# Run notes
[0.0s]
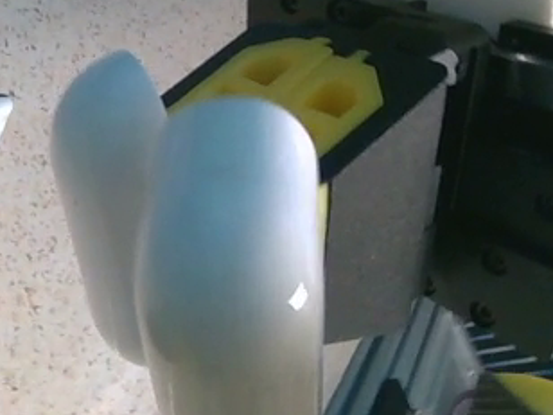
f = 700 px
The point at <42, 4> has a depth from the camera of 37.4 cm.
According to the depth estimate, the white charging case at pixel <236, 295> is 7.3 cm from the camera.
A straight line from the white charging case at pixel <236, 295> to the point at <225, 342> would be 0.6 cm long.
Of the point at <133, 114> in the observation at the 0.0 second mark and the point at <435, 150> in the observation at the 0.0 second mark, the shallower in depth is the point at <133, 114> in the observation at the 0.0 second mark.
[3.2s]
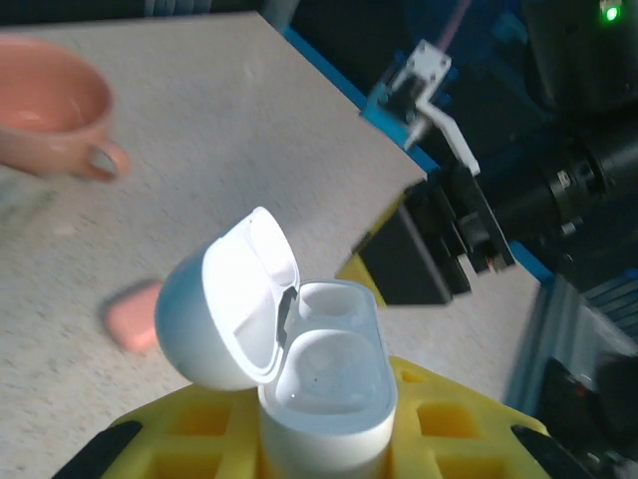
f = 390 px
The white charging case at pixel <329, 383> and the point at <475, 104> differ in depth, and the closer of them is the white charging case at pixel <329, 383>.
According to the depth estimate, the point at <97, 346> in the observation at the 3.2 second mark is 30.0 cm from the camera.
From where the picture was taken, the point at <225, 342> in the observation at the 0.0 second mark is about 7.5 cm away.
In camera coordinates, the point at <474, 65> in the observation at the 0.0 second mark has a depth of 14.6 cm.
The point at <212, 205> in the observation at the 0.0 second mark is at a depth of 7.6 cm.
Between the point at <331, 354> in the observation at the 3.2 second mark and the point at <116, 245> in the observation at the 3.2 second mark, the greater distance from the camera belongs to the point at <116, 245> in the observation at the 3.2 second mark.
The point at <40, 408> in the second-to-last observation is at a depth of 31.3 cm.
